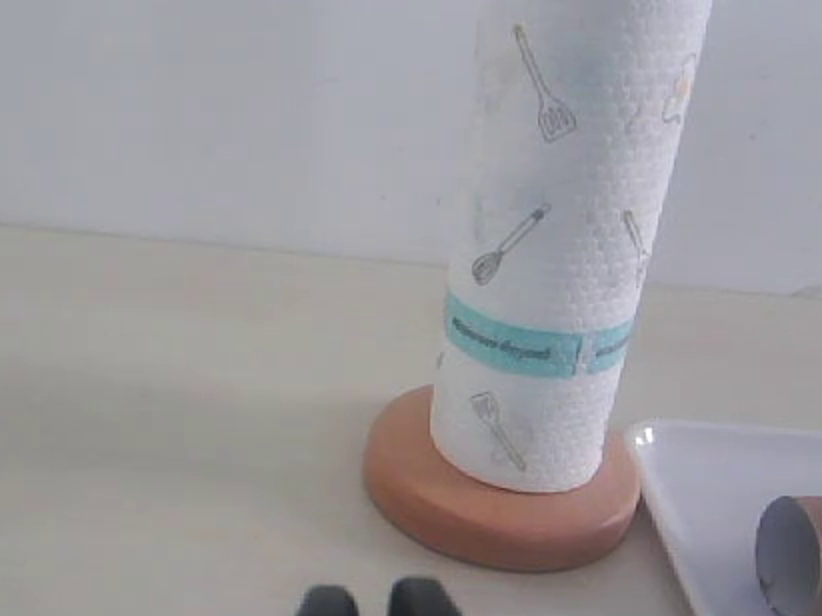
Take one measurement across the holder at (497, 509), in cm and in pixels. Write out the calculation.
Physical span ≈ 11.9 cm
Edge pixels: (365, 455), (633, 521)
Span in the image = √((633 − 365)² + (521 − 455)²) = 276 px
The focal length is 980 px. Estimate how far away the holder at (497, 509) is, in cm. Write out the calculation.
Distance = focal length × physical span / span in the image = 980 × 11.9 / 276 = 42.3 cm
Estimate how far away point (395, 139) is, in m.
0.630
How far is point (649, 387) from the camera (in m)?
0.563
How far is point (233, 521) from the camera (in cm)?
41.5
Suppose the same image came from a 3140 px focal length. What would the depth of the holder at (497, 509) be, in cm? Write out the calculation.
Distance = focal length × physical span / span in the image = 3140 × 11.9 / 276 = 135.4 cm
